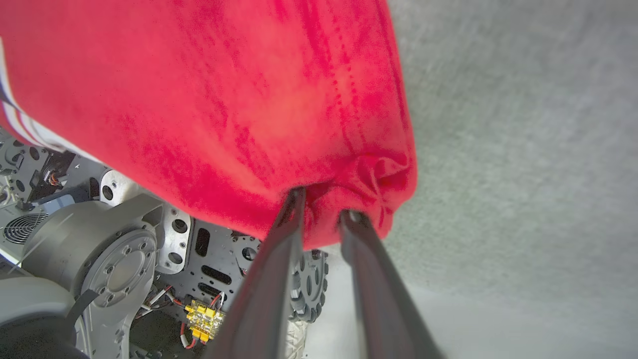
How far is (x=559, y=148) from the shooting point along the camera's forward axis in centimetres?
8.1

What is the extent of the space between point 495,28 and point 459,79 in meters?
0.016

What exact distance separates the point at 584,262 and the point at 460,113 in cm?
8.9

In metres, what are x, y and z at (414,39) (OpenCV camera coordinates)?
(0.031, -0.043, 0.077)

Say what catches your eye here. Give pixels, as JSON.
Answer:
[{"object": "garment", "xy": [248, 100]}]

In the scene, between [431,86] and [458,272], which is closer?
[431,86]

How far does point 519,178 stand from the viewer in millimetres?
88

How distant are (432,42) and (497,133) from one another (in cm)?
3.9

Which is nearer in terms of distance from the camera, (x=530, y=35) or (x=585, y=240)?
(x=530, y=35)

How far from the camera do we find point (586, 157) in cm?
8.0

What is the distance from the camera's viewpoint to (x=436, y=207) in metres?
0.101

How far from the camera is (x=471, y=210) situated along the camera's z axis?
9.8cm

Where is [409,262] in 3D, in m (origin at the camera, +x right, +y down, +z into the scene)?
(0.045, 0.043, 0.119)

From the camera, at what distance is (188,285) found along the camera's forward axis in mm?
382

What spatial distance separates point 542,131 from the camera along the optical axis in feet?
0.263

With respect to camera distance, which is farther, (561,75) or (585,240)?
(585,240)

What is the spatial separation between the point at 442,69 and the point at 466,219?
61 mm

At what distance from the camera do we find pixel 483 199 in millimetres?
94
